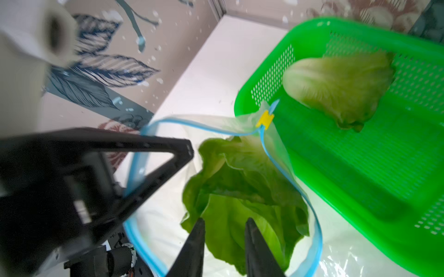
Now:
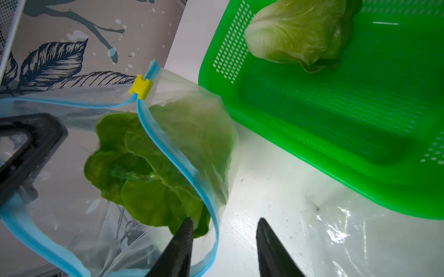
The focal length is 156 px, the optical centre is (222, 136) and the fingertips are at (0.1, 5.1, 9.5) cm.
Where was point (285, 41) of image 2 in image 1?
[326, 96]
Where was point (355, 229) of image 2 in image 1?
[354, 272]
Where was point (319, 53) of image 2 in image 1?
[354, 117]
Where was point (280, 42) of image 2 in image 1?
[320, 95]
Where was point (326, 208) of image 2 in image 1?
[329, 247]
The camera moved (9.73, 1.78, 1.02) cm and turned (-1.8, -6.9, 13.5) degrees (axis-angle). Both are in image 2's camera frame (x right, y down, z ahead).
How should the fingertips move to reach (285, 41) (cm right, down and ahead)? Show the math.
Same point in image 1: (326, 96)
Lens distortion: small
Without the rotation = (326, 96) rotated by (1.8, 6.9, -13.5) degrees = (342, 59)
Parallax in x = 342 - 285 = 57 px
Pixels from centre = 342 - 222 = 120 px
Depth = (focal length * move right - pixels from centre * move ahead) / parallax = (156 * 9.73 - 120 * 1.02) / 57 = (1517.88 - 122.4) / 57 = 1395.48 / 57 = 24.5 cm
Right of the camera: about 10.0 cm
Down from the camera: about -14.0 cm
Offset = (right, down, depth) - fingertips = (10.0, -14.0, 24.5) - (0.1, 5.1, 9.5) = (9.9, -19.1, 15.0) cm
If I closed now, would that point be between the fingertips? no
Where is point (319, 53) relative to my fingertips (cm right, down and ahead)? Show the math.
Same point in image 1: (354, 117)
Lens distortion: small
Without the rotation = (354, 117) rotated by (1.8, 6.9, -13.5) degrees = (381, 73)
Parallax in x = 381 - 319 = 62 px
Pixels from centre = 381 - 222 = 159 px
Depth = (focal length * move right - pixels from centre * move ahead) / parallax = (156 * 9.73 - 159 * 1.02) / 62 = (1517.88 - 162.18) / 62 = 1355.7 / 62 = 21.9 cm
Right of the camera: about 13.6 cm
Down from the camera: about -11.0 cm
Offset = (right, down, depth) - fingertips = (13.6, -11.0, 21.9) - (0.1, 5.1, 9.5) = (13.5, -16.1, 12.4) cm
If I closed now, would that point be between the fingertips? no
